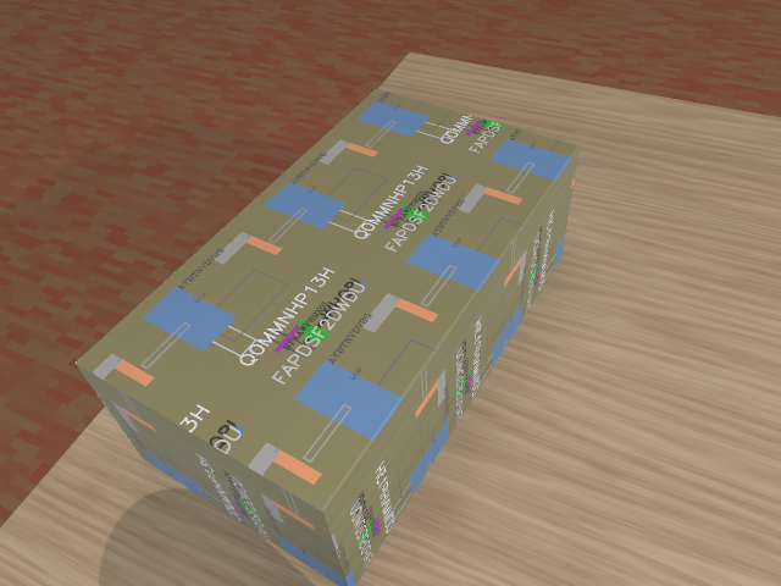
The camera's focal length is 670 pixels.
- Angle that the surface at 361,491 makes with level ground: 90 degrees
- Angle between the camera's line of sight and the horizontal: 48 degrees
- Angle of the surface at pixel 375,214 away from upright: 90 degrees
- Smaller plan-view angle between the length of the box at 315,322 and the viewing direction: 36 degrees
